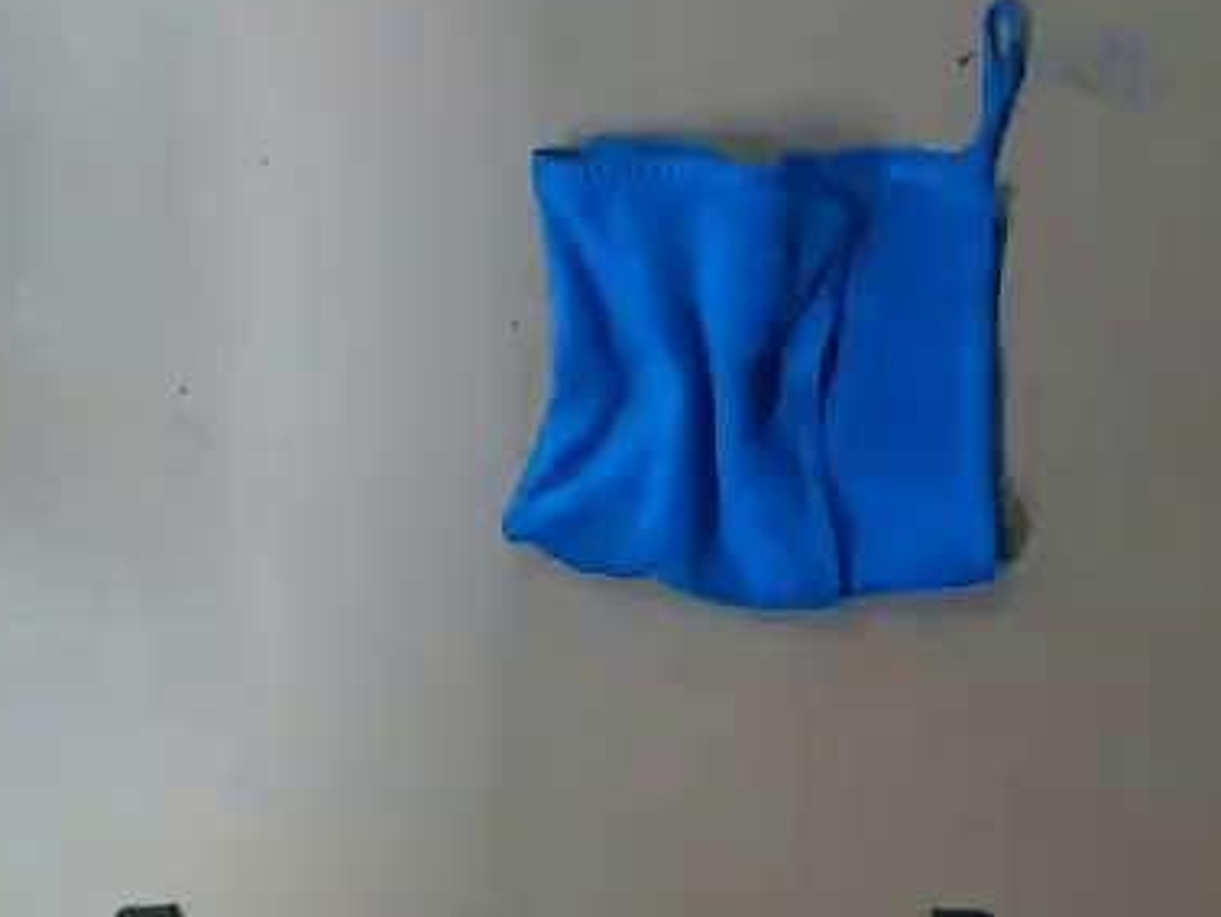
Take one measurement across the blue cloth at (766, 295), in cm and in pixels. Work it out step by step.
Actual span ≈ 14.3 cm
Edges: (549, 284), (995, 308)
Span in the image = √((995 - 549)² + (308 - 284)²) = 447 px
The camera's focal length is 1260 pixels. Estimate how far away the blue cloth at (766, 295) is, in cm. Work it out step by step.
Depth = focal length × actual span / span in the image = 1260 × 14.3 / 447 = 40.3 cm
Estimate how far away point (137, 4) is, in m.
0.39
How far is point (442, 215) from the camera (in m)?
0.41
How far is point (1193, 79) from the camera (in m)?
0.39
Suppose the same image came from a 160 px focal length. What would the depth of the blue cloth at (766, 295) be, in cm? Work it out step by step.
Depth = focal length × actual span / span in the image = 160 × 14.3 / 447 = 5.1 cm
